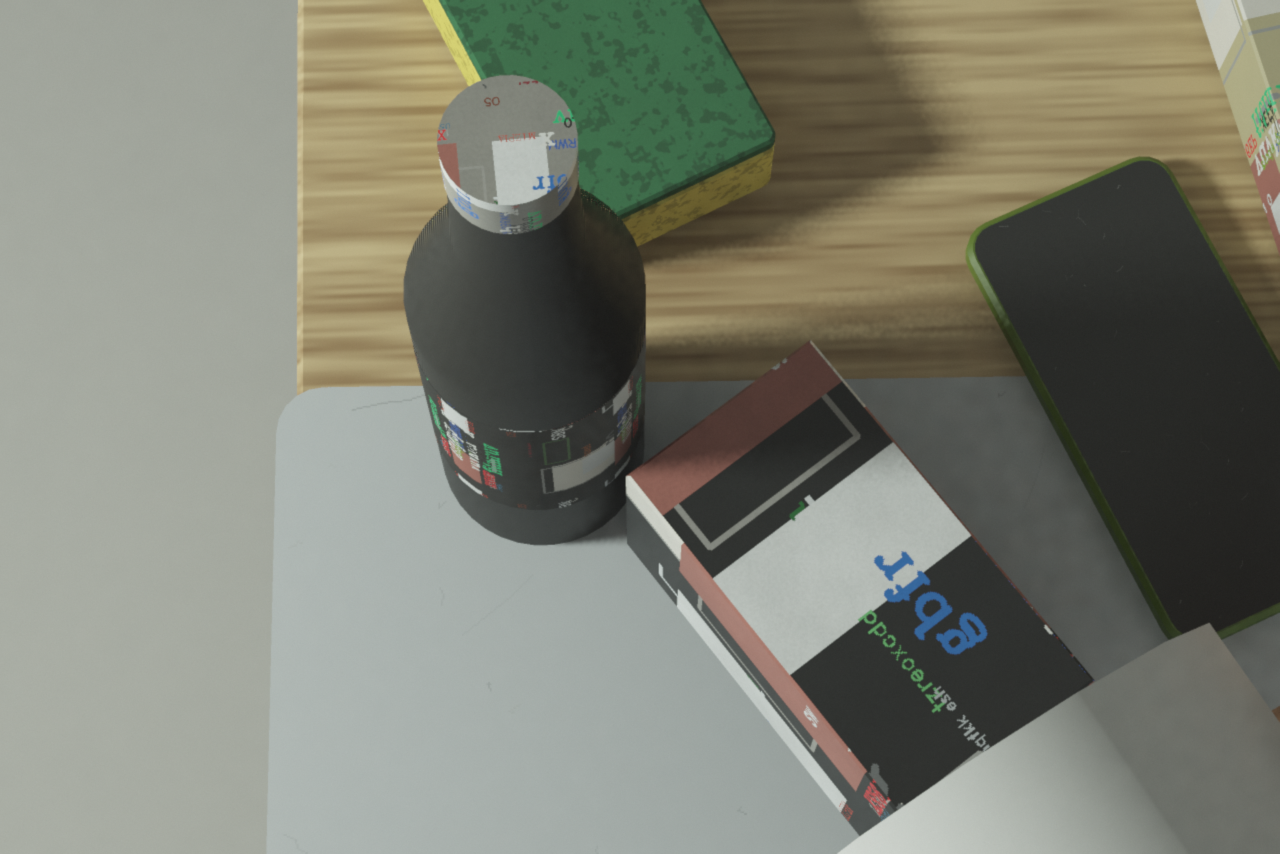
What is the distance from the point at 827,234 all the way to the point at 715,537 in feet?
0.463

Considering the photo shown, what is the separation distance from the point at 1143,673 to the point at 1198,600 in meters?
0.394

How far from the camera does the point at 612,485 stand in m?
0.751

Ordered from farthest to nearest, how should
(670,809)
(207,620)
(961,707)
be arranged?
(207,620) → (670,809) → (961,707)

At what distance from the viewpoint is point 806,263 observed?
0.807 metres

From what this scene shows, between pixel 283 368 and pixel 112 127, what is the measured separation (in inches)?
8.10

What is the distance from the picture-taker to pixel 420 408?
793mm

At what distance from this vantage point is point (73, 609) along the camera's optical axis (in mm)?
1668

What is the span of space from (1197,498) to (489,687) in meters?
0.213

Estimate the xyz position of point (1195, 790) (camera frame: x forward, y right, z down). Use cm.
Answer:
(37.8, 7.9, 5.2)

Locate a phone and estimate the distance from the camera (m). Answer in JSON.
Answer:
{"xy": [1149, 385], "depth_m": 0.787}

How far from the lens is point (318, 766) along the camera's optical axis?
0.762 m

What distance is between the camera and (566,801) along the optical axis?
29.90 inches

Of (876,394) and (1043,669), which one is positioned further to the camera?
(876,394)

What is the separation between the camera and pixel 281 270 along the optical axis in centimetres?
173.3

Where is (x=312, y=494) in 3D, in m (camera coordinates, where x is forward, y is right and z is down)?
(0.786, -0.096, 0.020)

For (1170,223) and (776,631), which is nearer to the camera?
(776,631)

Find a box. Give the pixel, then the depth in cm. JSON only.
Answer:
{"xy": [842, 590], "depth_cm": 70.2}

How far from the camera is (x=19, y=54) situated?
1.778 m
